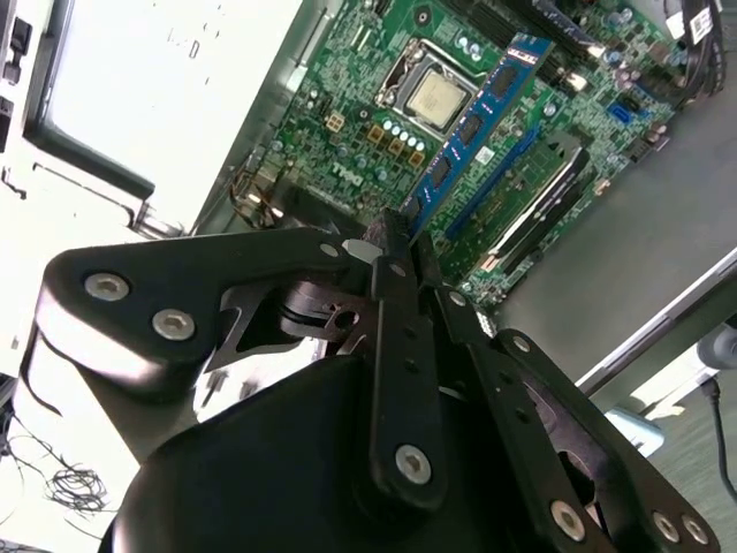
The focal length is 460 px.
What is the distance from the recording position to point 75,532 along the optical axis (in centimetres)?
181.1

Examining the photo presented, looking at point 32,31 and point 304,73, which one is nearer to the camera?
point 32,31

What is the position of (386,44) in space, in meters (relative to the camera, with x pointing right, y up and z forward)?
(0.013, 0.156, 0.311)

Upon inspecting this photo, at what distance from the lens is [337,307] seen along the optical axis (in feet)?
0.37

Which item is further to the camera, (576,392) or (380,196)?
(380,196)

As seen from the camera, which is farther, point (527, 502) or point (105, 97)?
point (105, 97)

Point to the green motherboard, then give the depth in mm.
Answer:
[347, 104], 331 mm

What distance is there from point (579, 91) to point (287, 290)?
1.007 feet

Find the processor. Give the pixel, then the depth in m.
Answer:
(437, 97), 0.324 m

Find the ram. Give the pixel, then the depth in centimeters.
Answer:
[478,115], 15.1 centimeters

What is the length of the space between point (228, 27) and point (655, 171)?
0.30 meters

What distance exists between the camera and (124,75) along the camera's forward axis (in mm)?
191

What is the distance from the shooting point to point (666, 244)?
28.9 centimetres

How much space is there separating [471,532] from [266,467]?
0.03m

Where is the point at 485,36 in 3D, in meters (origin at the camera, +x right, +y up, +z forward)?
(0.079, 0.159, 0.304)

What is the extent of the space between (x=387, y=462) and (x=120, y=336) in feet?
0.14

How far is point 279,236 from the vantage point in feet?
0.37

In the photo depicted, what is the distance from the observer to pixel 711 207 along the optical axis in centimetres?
27.5

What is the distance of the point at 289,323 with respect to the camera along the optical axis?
110 millimetres

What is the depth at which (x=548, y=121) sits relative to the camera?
0.34m
